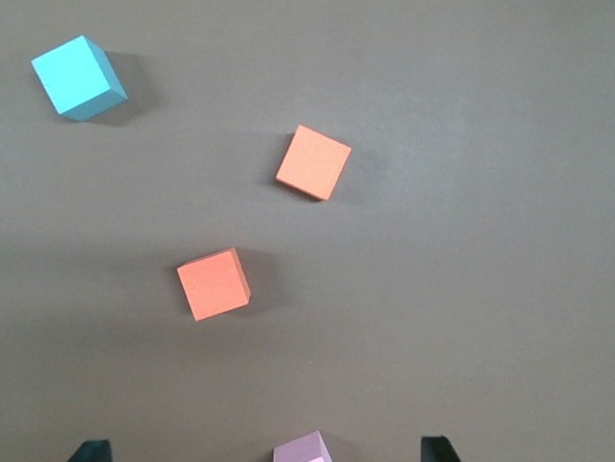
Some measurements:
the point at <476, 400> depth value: 63 centimetres
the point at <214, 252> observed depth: 60 centimetres
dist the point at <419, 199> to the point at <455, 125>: 9 centimetres
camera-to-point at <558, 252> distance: 62 centimetres
